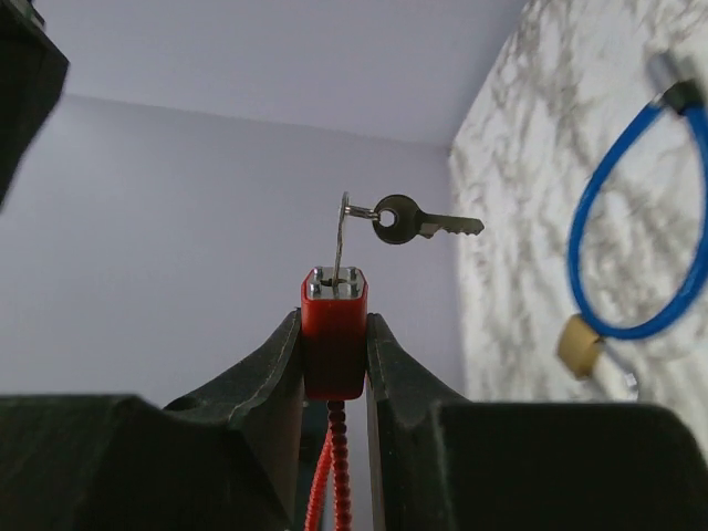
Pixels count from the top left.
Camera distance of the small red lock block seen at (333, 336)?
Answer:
12.4 centimetres
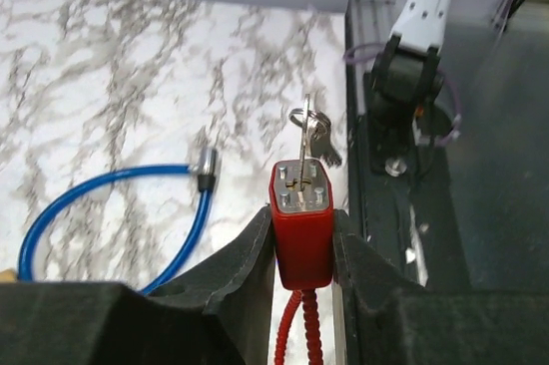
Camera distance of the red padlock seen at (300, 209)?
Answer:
11.3 centimetres
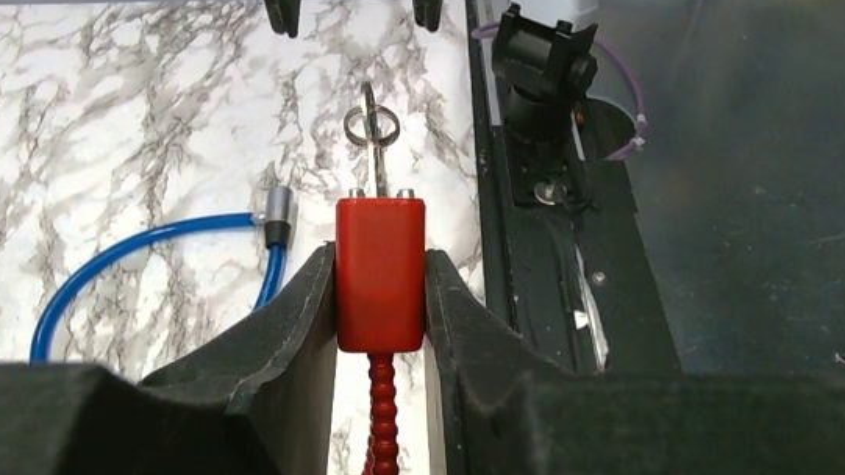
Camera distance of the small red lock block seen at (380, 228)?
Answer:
11.9 centimetres
